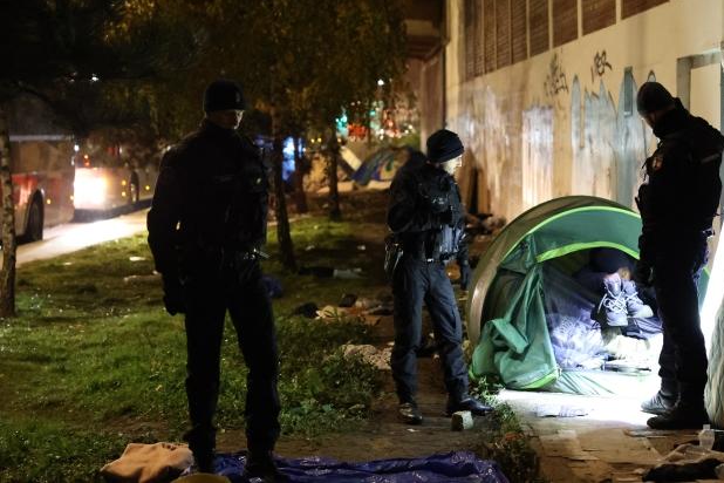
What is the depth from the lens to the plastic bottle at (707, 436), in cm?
490.2
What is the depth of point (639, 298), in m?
7.03
